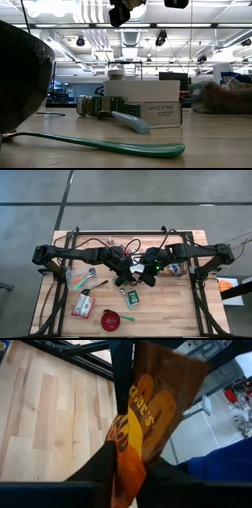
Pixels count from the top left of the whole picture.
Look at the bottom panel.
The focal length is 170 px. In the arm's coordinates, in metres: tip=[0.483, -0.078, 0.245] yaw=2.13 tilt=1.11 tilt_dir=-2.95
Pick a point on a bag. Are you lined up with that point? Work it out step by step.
Bag: pixel (155, 400)
Spot straight below the gripper: (24, 502)
Error right in the image ≈ -0.020 m (measured in the arm's xy plane; from this camera angle, the point appears right of the landing spot)
Error up in the image ≈ -0.003 m
Image right, in the arm's axes = (cos(yaw), sin(yaw)) = (cos(2.13), sin(2.13)) = (-0.531, 0.848)
Image up, in the arm's axes = (-sin(yaw), cos(yaw)) = (-0.848, -0.531)
Move = error right * image right + error up * image up = -0.020 * (-0.531, 0.848) + (-0.003) * (-0.848, -0.531) = (0.013, -0.015) m
Goal = tip + move = (0.483, -0.078) + (0.013, -0.015) = (0.496, -0.093) m
Length of the move = sqrt(0.013^2 + (-0.015)^2) = 0.01985 m
Lined up (within 0.02 m)? 0.01985 < 0.02, so yes
